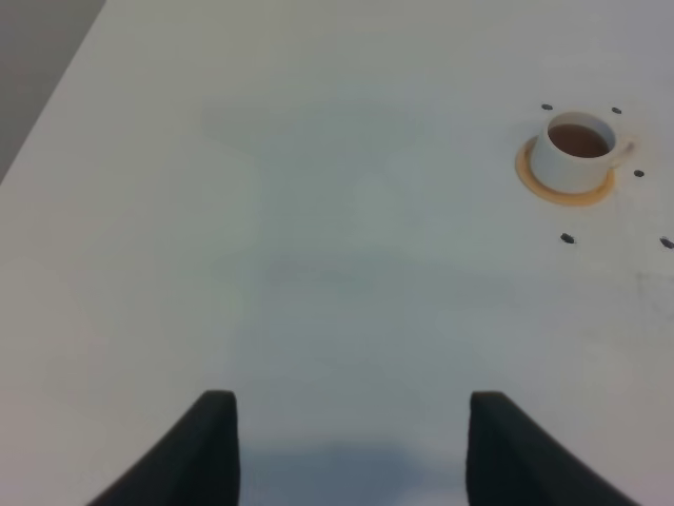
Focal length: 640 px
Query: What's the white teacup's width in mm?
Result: about 52 mm
